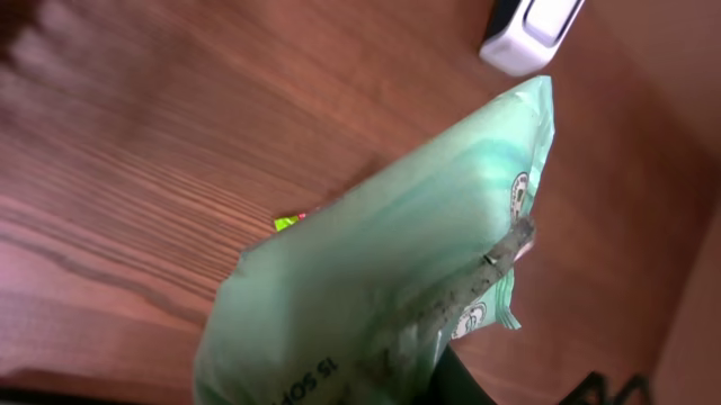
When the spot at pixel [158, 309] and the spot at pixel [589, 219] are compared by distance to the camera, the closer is the spot at pixel [158, 309].
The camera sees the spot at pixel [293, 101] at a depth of 40.0 cm.
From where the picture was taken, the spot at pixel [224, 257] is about 38.9 cm away.
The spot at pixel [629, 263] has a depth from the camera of 73.3 cm.
